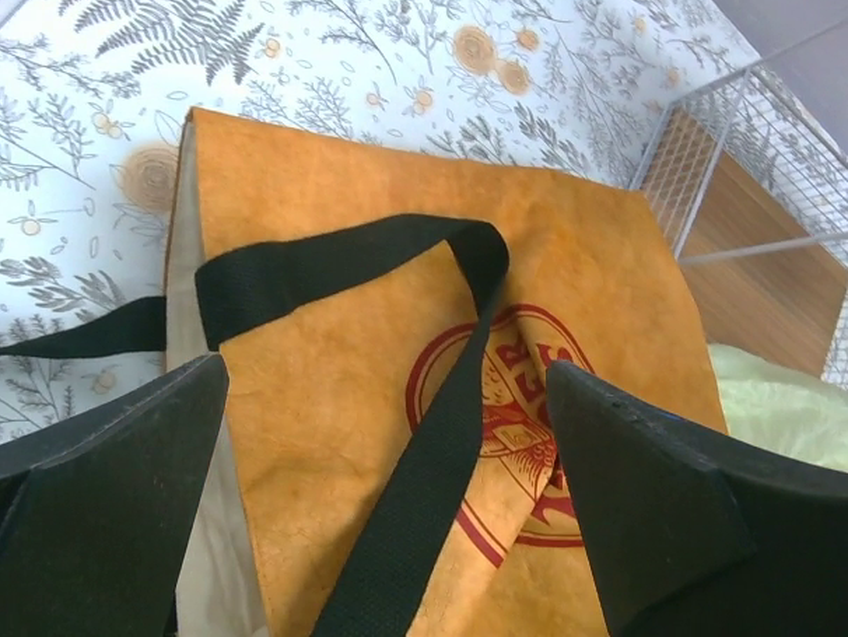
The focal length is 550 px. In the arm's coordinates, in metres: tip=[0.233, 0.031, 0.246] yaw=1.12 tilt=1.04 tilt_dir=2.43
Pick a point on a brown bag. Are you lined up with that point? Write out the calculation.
Brown bag: pixel (336, 381)
Where the gripper would land if lowered vertically: (288, 369)
Error right in the image ≈ 0.023 m
Error up in the image ≈ -0.006 m
Image right, in the arm's axes = (cos(yaw), sin(yaw)) = (cos(1.12), sin(1.12)) = (0.436, 0.900)
Image up, in the arm's axes = (-sin(yaw), cos(yaw)) = (-0.900, 0.436)
Move = error right × image right + error up × image up = 0.023 × (0.436, 0.900) + (-0.006) × (-0.900, 0.436) = (0.015, 0.018) m
Target = tip + move = (0.233, 0.031) + (0.015, 0.018) = (0.248, 0.049) m
Distance to move = √(0.015² + 0.018²) = 0.023 m
Lined up (within 0.02 m)? 0.023 ≥ 0.02, so no
